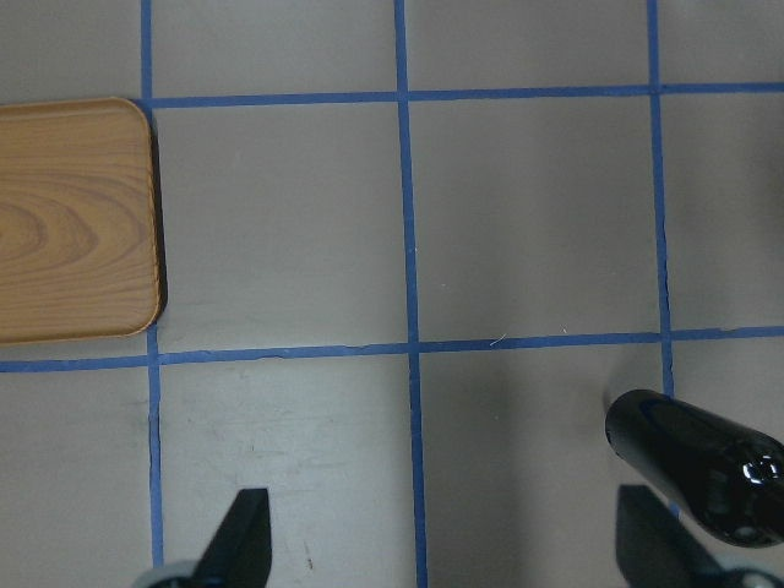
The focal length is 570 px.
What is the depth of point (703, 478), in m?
0.355
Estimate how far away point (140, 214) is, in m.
0.527
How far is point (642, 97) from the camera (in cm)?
55.0
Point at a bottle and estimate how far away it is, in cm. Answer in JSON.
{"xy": [712, 464], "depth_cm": 35.3}
